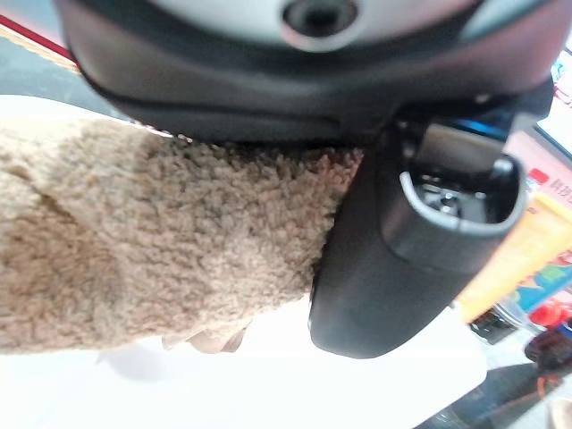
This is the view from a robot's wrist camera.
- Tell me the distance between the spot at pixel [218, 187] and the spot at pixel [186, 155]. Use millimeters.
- 11 millimeters
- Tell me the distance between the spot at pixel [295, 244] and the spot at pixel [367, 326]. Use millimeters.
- 28 millimeters
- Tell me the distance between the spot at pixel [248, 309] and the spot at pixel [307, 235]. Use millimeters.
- 30 millimeters
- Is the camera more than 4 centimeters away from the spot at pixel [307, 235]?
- yes
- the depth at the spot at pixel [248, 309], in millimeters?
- 82 millimeters
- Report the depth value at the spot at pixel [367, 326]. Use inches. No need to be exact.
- 3 inches
